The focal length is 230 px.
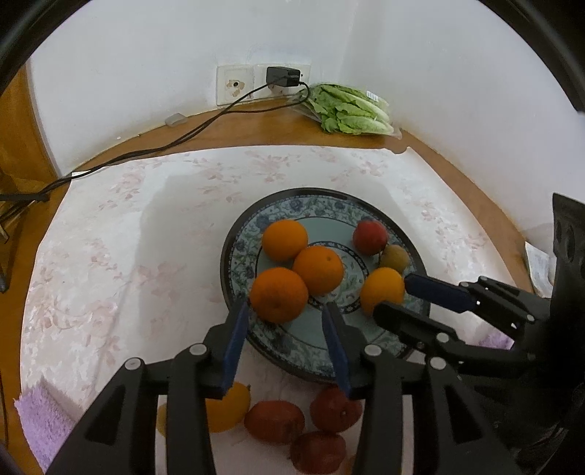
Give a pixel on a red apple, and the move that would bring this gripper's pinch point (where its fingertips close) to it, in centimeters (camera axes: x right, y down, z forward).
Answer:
(369, 238), offset (7.2, -4.4, 4.7)

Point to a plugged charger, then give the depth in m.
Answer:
(283, 75), 0.352 m

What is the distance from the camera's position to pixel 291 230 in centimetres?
16.0

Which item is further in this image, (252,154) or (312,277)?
(252,154)

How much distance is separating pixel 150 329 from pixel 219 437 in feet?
0.288

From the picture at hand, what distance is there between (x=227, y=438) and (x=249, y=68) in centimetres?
55.1

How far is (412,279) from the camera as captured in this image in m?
0.146

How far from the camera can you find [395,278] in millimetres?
147

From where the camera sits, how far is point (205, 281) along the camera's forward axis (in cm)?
16.1

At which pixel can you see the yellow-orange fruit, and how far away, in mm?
(382, 290), 144 mm

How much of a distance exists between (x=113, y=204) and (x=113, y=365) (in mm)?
171

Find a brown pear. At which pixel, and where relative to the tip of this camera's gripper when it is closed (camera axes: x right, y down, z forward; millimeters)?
[394, 256], offset (92, -29, 39)

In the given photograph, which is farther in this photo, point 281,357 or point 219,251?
point 219,251

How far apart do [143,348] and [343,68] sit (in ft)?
2.545

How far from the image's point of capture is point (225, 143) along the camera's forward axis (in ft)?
0.960

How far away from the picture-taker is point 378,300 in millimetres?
144

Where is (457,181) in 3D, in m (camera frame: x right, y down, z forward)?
(0.393, -0.154, 0.379)

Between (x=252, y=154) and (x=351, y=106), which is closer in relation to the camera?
(x=252, y=154)

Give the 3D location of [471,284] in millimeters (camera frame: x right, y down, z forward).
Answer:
(136, 25, 119)

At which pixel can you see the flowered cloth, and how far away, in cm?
(109,255), 15.7 cm

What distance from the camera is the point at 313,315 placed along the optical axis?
0.507ft

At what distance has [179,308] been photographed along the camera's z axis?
145 mm

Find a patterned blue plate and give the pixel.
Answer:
(277, 339)
